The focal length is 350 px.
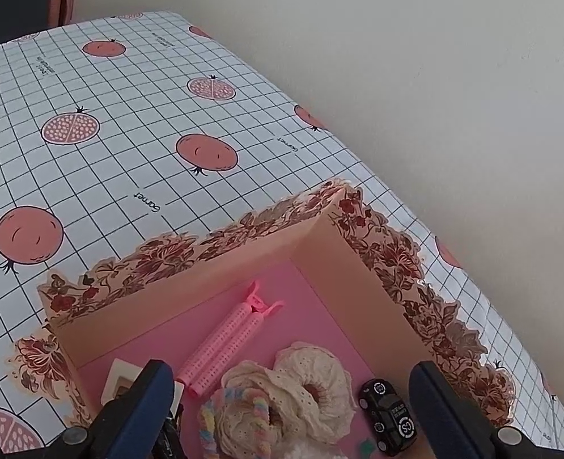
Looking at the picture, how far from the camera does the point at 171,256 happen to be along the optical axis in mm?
181

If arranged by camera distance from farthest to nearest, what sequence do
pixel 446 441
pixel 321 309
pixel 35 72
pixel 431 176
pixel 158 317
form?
pixel 431 176 > pixel 35 72 > pixel 321 309 > pixel 158 317 > pixel 446 441

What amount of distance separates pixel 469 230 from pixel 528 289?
0.140m

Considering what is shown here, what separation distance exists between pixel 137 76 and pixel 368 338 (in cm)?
44.4

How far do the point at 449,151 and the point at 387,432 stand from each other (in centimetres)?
39.4

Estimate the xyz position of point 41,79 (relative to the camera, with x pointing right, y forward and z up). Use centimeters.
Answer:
(-32.6, 36.1, 21.7)

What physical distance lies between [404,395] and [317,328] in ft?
0.337

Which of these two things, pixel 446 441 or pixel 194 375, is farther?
pixel 194 375

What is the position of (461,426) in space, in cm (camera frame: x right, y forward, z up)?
(4.4, 6.7, -4.7)

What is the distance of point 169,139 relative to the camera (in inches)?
14.87

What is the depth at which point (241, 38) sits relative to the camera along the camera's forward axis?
0.618 m

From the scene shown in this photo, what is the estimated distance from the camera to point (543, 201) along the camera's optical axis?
391 millimetres

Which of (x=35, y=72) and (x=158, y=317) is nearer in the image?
(x=158, y=317)

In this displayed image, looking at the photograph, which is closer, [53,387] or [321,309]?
[53,387]

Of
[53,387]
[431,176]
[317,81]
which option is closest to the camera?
[53,387]

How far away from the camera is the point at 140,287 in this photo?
188mm

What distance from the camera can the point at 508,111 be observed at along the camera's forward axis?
38.3cm

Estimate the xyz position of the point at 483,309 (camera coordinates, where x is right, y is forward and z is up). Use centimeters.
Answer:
(28.7, 42.5, -10.6)

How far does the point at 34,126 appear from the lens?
0.314 metres

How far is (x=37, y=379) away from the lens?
11.1cm

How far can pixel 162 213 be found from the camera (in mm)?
316

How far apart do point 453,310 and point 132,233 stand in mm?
270

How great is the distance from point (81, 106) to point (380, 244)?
0.373 meters
